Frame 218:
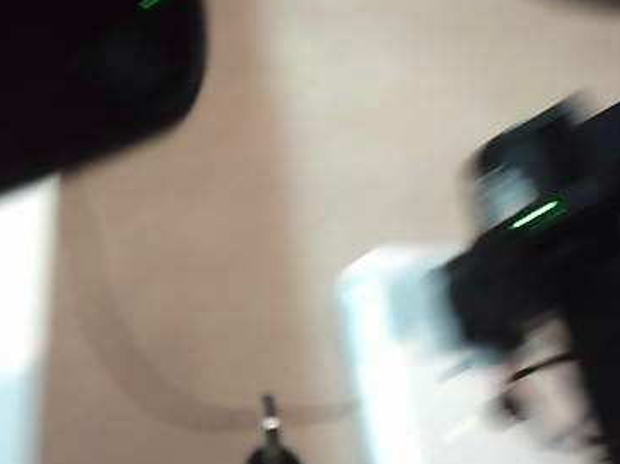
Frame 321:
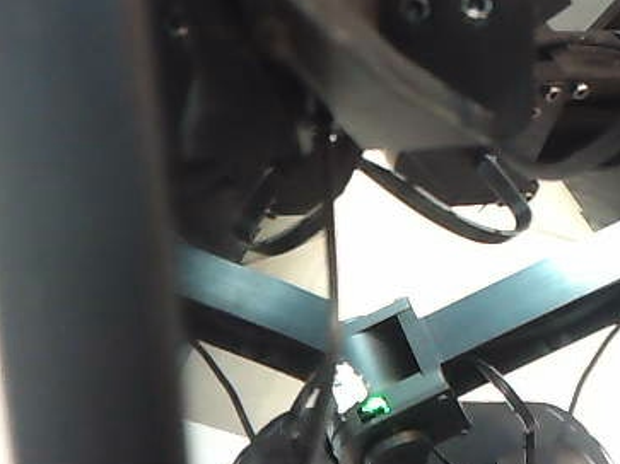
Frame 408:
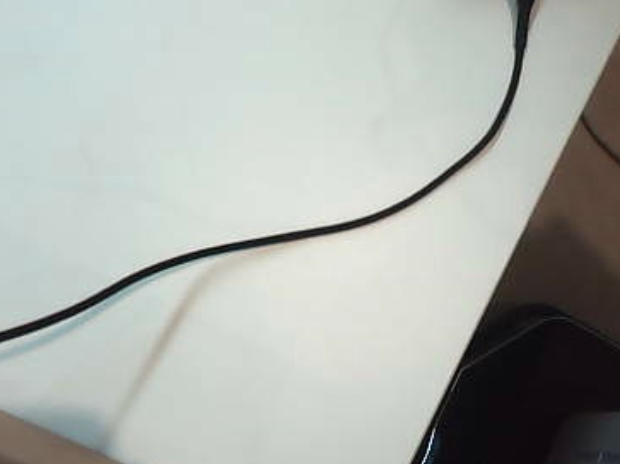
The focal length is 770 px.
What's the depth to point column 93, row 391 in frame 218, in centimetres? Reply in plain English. I'd estimate 40.0cm.
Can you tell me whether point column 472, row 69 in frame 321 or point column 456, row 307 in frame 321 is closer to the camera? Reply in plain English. Point column 472, row 69 in frame 321 is the nearer one.
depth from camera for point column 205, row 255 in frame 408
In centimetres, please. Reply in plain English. That's 33.1cm.
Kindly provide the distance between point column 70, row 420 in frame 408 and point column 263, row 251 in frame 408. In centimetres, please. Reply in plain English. It comes to 10.1cm.
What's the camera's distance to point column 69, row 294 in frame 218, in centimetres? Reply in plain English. It's 42.6cm away.
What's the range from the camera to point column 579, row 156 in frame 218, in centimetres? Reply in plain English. Estimated at 36.7cm.
